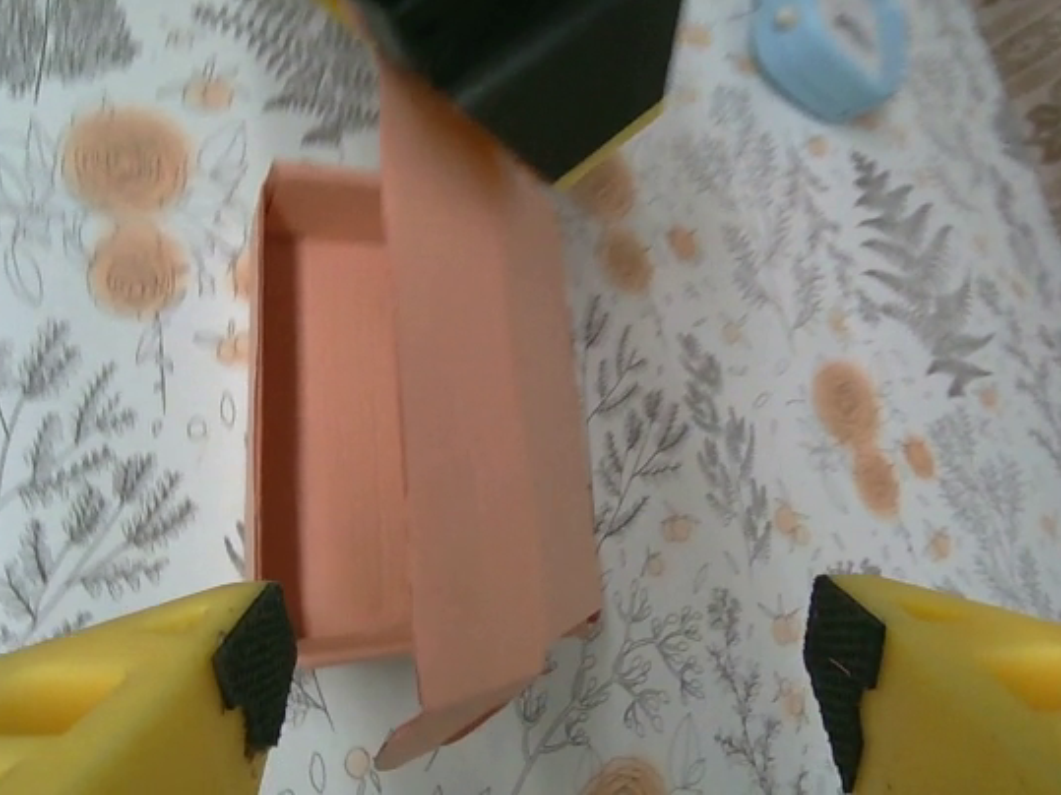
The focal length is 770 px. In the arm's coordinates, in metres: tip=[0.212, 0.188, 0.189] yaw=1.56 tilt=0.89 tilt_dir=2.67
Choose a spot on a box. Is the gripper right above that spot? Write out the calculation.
Box: pixel (422, 524)
Going straight down, the gripper lands at: (421, 609)
Gap right in the image ≈ 0.000 m
Gap up in the image ≈ 0.015 m
Image right, in the arm's axes = (cos(yaw), sin(yaw)) = (cos(1.56), sin(1.56)) = (0.011, 1.000)
Image up, in the arm's axes = (-sin(yaw), cos(yaw)) = (-1.000, 0.011)
Move = gap right × image right + gap up × image up = 0.000 × (0.011, 1.000) + 0.015 × (-1.000, 0.011) = (-0.015, 0.000) m
New position = tip + move = (0.212, 0.188) + (-0.015, 0.000) = (0.197, 0.188) m
Length of the move = √((-0.015)² + 0.000²) = 0.015 m
Lined up (within 0.02 m)? 0.015 < 0.02, so yes
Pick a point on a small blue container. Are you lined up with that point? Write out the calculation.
Small blue container: pixel (827, 36)
Going straight down, the gripper lands at: (421, 609)
Gap right in the image ≈ 0.244 m
Gap up in the image ≈ 0.274 m
Image right, in the arm's axes = (cos(yaw), sin(yaw)) = (cos(1.56), sin(1.56)) = (0.011, 1.000)
Image up, in the arm's axes = (-sin(yaw), cos(yaw)) = (-1.000, 0.011)
Move = gap right × image right + gap up × image up = 0.244 × (0.011, 1.000) + 0.274 × (-1.000, 0.011) = (-0.271, 0.247) m
New position = tip + move = (0.212, 0.188) + (-0.271, 0.247) = (-0.059, 0.435) m
Length of the move = √((-0.271)² + 0.247²) = 0.367 m
Lined up (within 0.02 m)? 0.367 ≥ 0.02, so no
